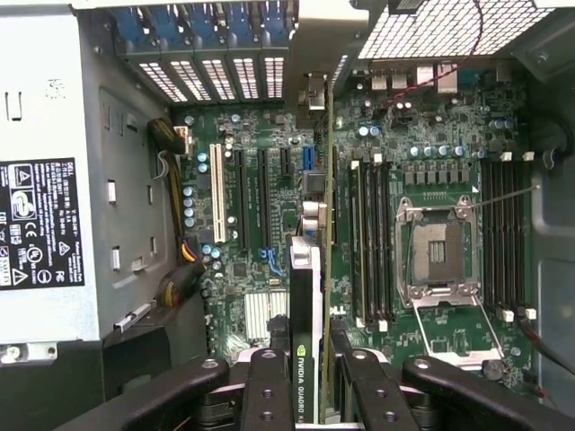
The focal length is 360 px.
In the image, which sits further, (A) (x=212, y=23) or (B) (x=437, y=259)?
(B) (x=437, y=259)

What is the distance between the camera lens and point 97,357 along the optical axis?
17.8 centimetres

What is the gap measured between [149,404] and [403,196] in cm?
28.9

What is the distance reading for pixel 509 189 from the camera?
32.4 cm

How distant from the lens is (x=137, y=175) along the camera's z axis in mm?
242

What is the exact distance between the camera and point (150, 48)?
0.210 meters

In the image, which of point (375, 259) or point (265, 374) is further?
point (375, 259)

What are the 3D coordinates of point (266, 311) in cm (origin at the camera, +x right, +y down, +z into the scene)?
(-1.8, 8.3, 32.2)

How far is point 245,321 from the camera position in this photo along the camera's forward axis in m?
0.326

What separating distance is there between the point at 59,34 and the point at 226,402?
7.42 inches

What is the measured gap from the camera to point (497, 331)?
33.3 cm

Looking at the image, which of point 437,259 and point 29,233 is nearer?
point 29,233

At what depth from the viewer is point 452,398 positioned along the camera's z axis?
0.294 feet

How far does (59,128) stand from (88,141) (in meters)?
0.014

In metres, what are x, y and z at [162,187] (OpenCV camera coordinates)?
(-0.103, -0.027, 0.292)

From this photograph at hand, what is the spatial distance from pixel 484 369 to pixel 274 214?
24.6 centimetres

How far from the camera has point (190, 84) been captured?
268 millimetres

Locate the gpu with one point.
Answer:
[306,269]
